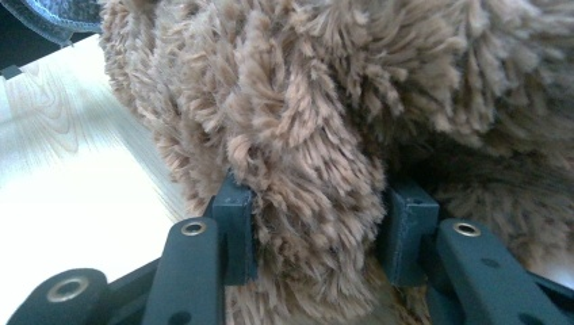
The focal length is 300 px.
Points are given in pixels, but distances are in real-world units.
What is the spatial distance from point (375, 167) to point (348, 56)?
2.9cm

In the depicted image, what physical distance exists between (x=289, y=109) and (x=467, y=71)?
0.131 feet

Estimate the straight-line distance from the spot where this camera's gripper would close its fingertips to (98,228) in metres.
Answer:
0.15

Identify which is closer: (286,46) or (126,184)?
(286,46)

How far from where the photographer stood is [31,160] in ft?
0.82

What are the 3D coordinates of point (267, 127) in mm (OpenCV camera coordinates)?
(-5, -9, 74)

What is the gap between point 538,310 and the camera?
0.05m

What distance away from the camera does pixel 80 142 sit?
0.835 ft

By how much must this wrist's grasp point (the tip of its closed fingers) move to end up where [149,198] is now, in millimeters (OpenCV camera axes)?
(-99, 17, 80)

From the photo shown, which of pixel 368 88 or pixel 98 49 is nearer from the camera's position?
pixel 368 88

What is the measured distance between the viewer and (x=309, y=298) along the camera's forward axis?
0.09m

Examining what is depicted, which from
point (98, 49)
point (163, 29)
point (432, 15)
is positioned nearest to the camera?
point (432, 15)

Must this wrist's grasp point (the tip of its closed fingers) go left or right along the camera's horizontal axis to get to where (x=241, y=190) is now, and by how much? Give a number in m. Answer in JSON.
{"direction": "left", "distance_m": 0.021}

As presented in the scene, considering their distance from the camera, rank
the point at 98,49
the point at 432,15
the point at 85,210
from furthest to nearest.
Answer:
the point at 98,49 → the point at 85,210 → the point at 432,15

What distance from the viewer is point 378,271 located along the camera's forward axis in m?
0.09

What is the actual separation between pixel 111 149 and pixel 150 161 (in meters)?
0.05

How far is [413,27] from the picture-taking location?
6.3 cm

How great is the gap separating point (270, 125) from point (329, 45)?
0.94 inches

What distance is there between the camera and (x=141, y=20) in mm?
121

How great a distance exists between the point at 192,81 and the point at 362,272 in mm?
75

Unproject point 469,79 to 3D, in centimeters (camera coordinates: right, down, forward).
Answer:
(4.0, -1.8, 6.3)

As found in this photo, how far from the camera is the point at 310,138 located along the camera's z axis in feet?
0.24

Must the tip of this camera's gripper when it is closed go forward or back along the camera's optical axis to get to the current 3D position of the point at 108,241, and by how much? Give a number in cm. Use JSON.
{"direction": "forward", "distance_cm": 6.2}

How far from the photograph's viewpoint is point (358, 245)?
3.09 inches

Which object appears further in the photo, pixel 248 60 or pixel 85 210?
pixel 85 210

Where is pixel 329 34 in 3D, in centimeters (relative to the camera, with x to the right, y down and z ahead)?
(1.0, -3.0, 6.9)

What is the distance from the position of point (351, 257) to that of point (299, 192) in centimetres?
2.3
